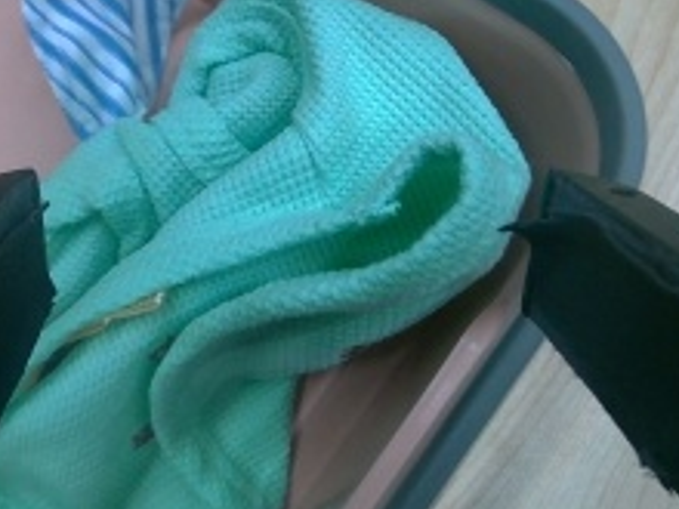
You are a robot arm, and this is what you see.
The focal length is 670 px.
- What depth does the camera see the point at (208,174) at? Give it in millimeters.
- 182 millimeters
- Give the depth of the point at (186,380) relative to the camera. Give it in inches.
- 6.9 inches
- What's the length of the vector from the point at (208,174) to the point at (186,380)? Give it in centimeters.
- 5.6 centimeters
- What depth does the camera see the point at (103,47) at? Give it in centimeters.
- 21.0 centimeters
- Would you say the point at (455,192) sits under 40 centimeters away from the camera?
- yes
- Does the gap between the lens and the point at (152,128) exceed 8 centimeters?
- yes
